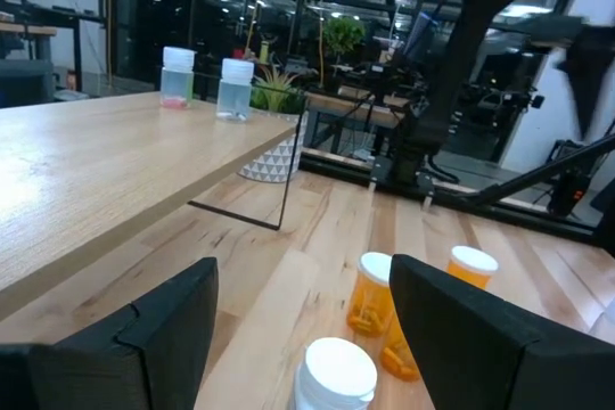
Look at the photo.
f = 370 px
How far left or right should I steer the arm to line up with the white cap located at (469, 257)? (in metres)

Right 0.193 m

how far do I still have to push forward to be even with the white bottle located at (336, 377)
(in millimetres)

About 49 mm

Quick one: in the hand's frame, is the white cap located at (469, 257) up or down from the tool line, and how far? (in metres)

Down 0.119 m

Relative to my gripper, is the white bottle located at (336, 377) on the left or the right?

Right

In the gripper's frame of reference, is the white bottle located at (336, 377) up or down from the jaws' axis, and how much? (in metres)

Down 0.087 m

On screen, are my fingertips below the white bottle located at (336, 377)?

No

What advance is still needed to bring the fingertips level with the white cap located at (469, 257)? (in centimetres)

About 24.1 cm

